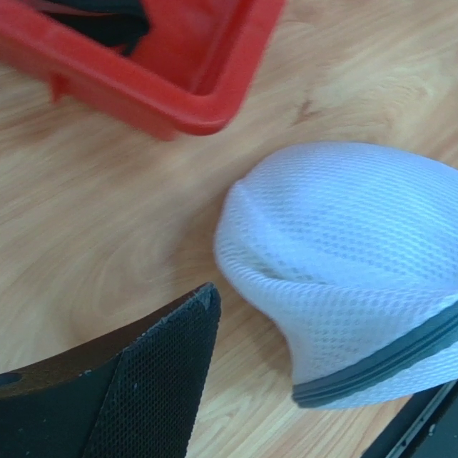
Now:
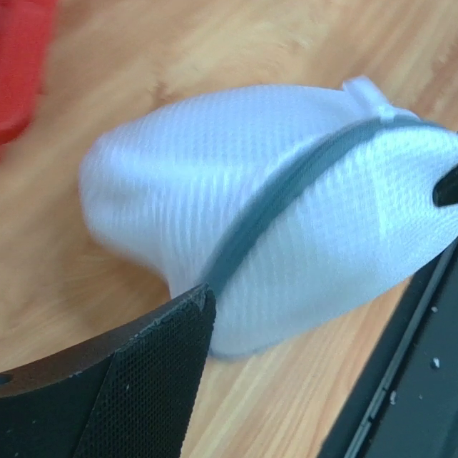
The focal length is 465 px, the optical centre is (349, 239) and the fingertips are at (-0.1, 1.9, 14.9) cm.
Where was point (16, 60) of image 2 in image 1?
[237, 72]
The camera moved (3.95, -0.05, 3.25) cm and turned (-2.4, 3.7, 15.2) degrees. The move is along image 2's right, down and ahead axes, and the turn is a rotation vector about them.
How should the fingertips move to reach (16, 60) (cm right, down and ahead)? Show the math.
Same point in image 1: (237, 72)
Lens distortion: small
Without the rotation = (237, 72) rotated by (2.4, -3.7, -15.2) degrees = (159, 87)
Parallax in x = 159 - 16 = 143 px
Pixels from centre = 159 - 349 = -190 px
Depth = (focal length * move right - pixels from centre * move ahead) / parallax = (465 * 3.95 - (-190) * 3.25) / 143 = (1836.75 - (-617.5)) / 143 = 2454.25 / 143 = 17.2 cm
Right of the camera ≈ -12.5 cm
Down from the camera ≈ -6.7 cm
Offset = (right, down, depth) - fingertips = (-12.5, -6.7, 17.2) - (-0.1, 1.9, 14.9) = (-12.4, -8.6, 2.3) cm
Would the fingertips close on that exact spot? no
